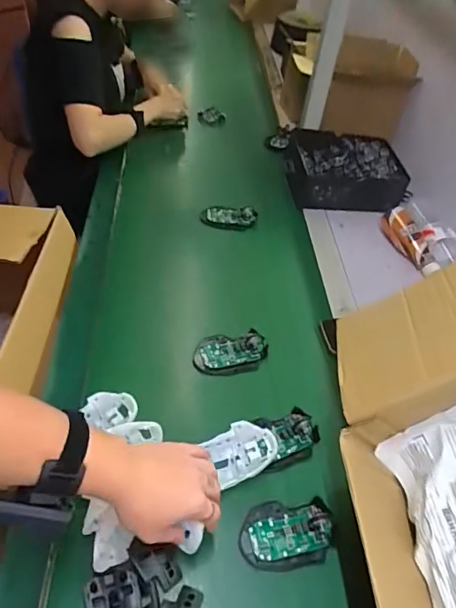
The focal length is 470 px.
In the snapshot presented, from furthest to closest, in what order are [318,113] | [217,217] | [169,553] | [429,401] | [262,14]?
[262,14], [318,113], [217,217], [169,553], [429,401]

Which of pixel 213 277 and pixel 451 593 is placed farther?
pixel 213 277

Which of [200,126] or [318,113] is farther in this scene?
[200,126]

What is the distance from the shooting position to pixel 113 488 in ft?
1.379

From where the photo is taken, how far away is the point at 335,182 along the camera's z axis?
1.002 metres

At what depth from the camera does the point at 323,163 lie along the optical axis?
1.061 metres

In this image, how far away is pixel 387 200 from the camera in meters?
0.992

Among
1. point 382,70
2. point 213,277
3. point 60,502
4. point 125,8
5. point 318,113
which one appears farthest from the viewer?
point 125,8

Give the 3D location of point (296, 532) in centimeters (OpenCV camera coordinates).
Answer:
(8.1, 26.8, 54.9)

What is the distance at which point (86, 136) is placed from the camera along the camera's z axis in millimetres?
1013

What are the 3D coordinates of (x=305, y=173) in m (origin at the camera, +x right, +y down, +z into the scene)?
(0.165, -0.278, 1.001)

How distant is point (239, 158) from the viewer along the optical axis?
3.784 feet

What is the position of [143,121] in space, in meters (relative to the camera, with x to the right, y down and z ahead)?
(-0.201, -0.432, 1.110)

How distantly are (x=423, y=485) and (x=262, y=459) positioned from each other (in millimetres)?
187

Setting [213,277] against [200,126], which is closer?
[213,277]

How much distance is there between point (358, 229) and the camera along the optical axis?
101.4 centimetres

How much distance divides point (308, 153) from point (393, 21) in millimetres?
296

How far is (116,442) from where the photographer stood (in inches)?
17.43

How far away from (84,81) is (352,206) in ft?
2.664

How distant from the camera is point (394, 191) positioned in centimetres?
97.9

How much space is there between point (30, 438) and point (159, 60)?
54.68 inches

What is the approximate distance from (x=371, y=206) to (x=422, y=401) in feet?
2.020

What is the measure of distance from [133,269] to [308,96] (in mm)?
551
